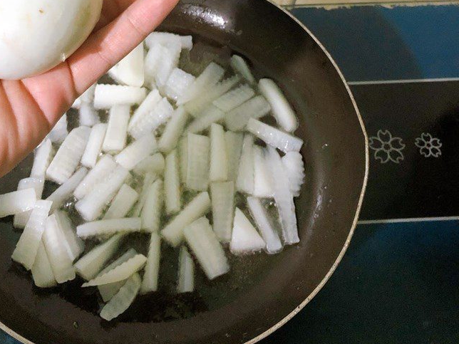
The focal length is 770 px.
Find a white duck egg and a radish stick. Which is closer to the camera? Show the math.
White duck egg: at (35, 12), depth ≈ 34.3 cm
Radish stick: at (31, 235), depth ≈ 41.3 cm
Compare the depths: 34.3 < 41.3
Answer: white duck egg
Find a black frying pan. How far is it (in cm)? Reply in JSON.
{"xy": [249, 278], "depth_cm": 41.4}
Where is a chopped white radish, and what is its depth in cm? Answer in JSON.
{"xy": [283, 198], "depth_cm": 43.7}
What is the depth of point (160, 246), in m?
0.423
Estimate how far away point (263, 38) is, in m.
0.491
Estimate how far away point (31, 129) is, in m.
0.389
